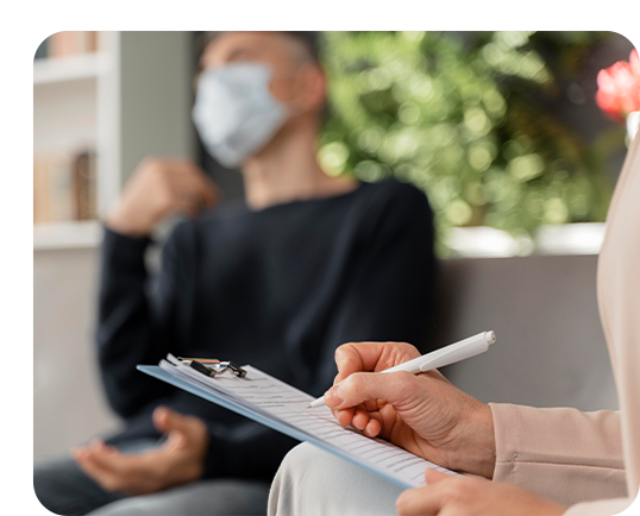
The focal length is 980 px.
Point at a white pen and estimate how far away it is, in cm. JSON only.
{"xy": [438, 357], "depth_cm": 63.7}
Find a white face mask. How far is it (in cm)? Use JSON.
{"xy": [237, 111], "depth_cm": 140.4}
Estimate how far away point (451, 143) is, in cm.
209.1
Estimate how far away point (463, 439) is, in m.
0.654
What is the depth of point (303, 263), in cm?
109.6
